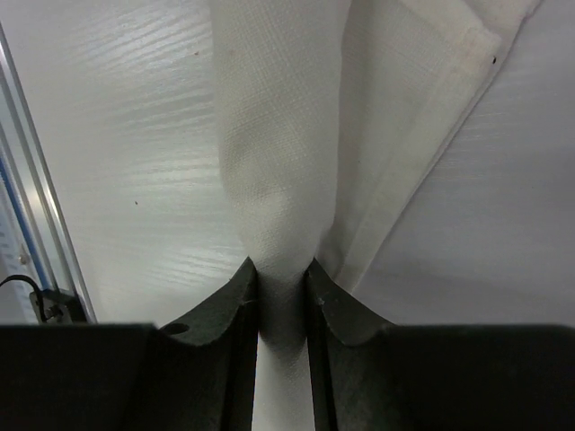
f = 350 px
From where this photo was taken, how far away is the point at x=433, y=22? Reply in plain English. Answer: The range from the camera to the point at x=433, y=22 is 0.102m.
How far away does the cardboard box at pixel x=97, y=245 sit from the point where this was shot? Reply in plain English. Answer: The camera can't see the cardboard box from here.
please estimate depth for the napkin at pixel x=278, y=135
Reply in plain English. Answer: From the lens, the napkin at pixel x=278, y=135 is about 0.115m away.
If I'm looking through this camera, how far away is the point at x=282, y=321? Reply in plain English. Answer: From where the picture was taken, the point at x=282, y=321 is about 0.135m away.
